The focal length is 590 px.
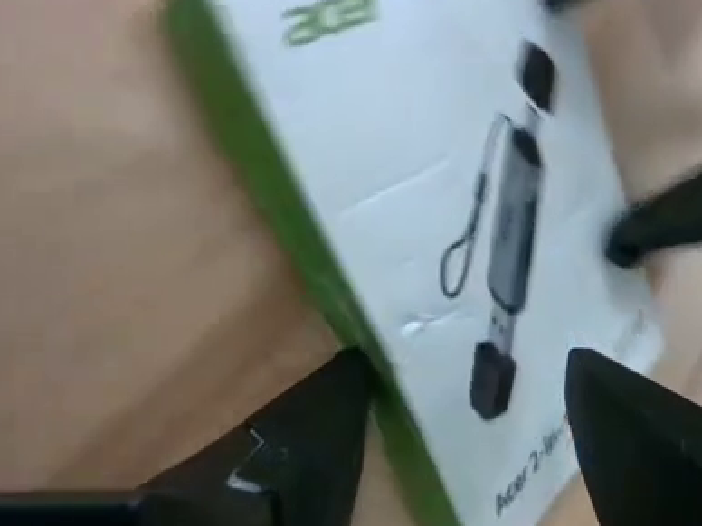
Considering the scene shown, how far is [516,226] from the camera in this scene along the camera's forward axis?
130 mm

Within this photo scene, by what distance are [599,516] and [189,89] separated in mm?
92

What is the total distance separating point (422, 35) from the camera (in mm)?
111

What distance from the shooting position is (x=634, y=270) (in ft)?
0.545

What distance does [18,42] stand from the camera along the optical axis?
84mm

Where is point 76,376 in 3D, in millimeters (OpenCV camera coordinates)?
(-38, 16, 87)

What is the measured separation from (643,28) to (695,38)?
0.129 ft

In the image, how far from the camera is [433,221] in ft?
0.371

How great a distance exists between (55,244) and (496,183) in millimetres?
84

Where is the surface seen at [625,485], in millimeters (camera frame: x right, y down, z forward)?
(38, 31, 76)

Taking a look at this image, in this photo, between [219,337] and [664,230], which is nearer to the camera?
[219,337]

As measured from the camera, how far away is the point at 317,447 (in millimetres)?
75

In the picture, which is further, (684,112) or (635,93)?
(684,112)

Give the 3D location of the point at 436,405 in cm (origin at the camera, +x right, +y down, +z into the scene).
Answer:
(1.7, 2.7, 11.0)

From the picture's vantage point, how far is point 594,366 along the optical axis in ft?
0.300

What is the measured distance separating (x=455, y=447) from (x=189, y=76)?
0.267 feet

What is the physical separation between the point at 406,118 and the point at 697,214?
89 millimetres

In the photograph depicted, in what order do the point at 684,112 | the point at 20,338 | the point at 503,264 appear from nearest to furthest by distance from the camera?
the point at 20,338, the point at 503,264, the point at 684,112

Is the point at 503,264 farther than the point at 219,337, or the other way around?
the point at 503,264

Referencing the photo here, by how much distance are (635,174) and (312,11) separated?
0.120 metres

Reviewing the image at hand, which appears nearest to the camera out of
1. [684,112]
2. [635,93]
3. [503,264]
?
[503,264]

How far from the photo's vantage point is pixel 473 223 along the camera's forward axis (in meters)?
0.121

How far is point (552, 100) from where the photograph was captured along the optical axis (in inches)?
5.50
